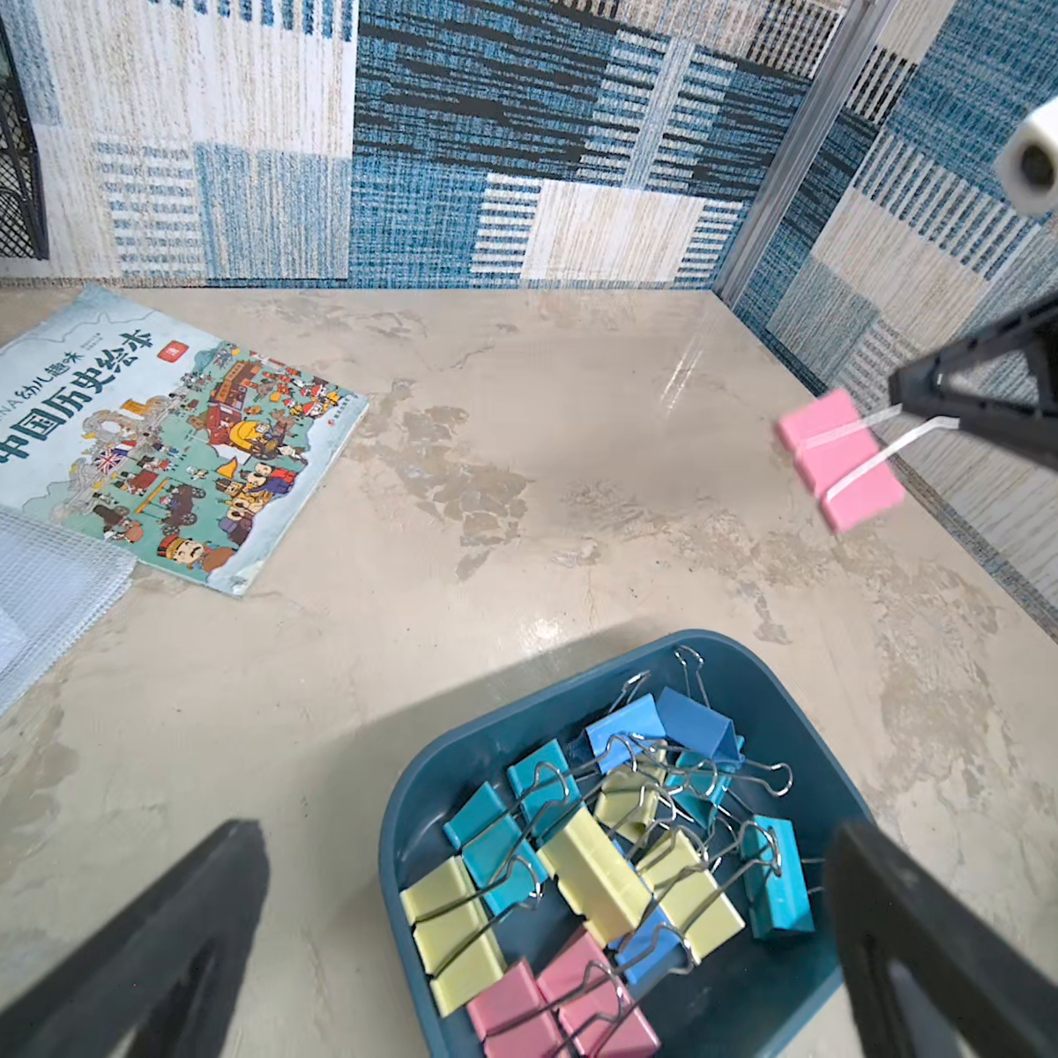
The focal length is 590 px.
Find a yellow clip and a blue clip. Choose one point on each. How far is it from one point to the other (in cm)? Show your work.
Yellow clip: at (601, 887), depth ≈ 27.6 cm
Blue clip: at (778, 897), depth ≈ 31.6 cm
Gap in the image plane ≈ 10.2 cm
Depth gap = 31.6 - 27.6 = 4.0 cm
Total distance = √(gap in the image plane² + depth gap²) = √(10.2² + 4.0²) = 11.0 cm
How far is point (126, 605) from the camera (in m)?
0.332
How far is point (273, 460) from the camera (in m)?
0.417
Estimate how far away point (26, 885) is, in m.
0.248
